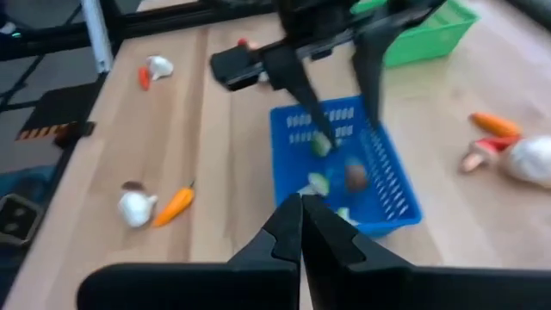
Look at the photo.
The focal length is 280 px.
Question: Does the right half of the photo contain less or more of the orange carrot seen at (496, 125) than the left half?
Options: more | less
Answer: more

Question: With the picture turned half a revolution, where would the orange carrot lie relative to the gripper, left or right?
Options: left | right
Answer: left

